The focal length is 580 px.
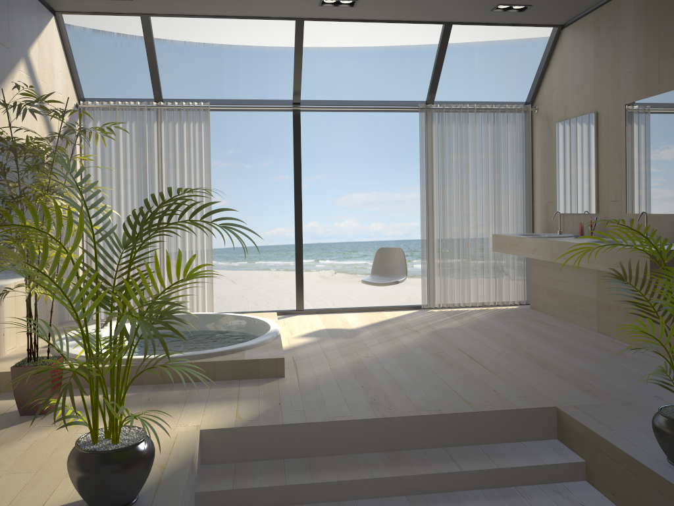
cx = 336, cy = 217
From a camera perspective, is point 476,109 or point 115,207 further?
point 476,109

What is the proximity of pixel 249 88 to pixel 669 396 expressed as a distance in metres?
14.1

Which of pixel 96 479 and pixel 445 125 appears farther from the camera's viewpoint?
pixel 445 125

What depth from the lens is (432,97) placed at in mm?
5952

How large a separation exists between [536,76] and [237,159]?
10948 mm

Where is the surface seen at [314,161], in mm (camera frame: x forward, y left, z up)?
(16162, 612, 1577)

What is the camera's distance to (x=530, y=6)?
4945 mm

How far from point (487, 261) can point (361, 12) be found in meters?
2.78

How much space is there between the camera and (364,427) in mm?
2921

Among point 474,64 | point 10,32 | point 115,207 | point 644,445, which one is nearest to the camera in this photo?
point 644,445

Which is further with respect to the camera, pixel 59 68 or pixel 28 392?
pixel 59 68

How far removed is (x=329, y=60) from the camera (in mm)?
16152

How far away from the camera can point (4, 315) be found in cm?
385

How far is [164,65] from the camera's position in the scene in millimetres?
15145

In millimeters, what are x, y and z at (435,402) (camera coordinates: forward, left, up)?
(3153, -532, -999)

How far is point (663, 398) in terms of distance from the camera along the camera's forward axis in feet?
10.4

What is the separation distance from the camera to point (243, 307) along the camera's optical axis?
15.9 metres

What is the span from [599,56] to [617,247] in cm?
192

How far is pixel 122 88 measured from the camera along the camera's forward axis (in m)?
14.6

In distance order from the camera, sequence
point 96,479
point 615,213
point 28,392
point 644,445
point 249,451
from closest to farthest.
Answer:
1. point 96,479
2. point 644,445
3. point 249,451
4. point 28,392
5. point 615,213

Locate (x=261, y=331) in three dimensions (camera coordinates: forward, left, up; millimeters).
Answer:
(4739, 613, -924)

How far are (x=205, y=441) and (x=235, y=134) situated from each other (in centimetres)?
1358

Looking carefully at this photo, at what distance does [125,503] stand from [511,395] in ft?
6.85
